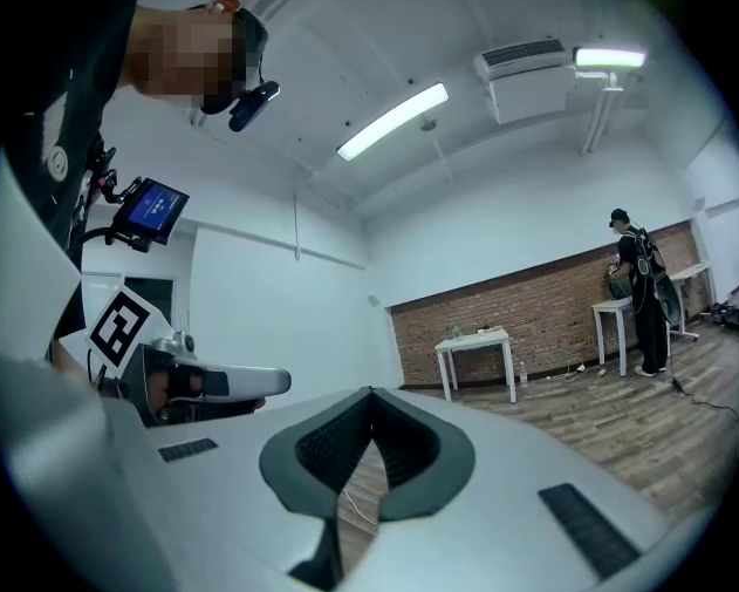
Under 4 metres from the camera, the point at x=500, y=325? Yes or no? yes
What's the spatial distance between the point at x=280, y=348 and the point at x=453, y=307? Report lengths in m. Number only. 2.24
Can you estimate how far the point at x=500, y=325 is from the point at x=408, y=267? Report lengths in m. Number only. 1.56
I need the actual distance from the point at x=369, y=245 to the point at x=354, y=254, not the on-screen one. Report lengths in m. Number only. 0.51
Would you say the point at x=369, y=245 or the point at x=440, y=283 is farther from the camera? point at x=369, y=245
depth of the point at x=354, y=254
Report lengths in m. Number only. 2.80
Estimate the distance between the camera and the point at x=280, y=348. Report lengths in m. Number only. 1.53
